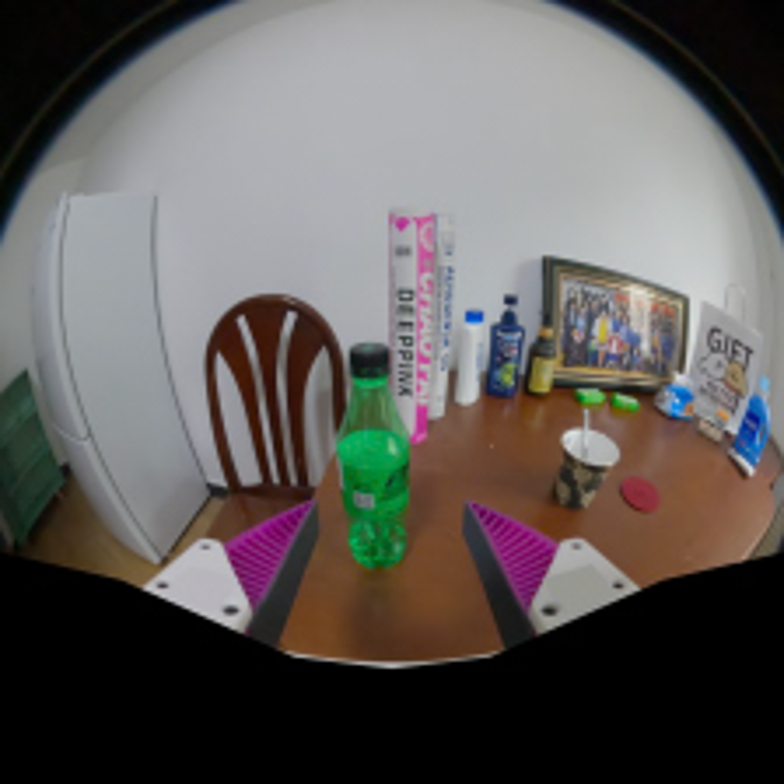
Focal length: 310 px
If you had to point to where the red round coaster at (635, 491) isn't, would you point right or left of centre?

left

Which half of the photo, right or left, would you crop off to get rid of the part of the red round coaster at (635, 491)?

right

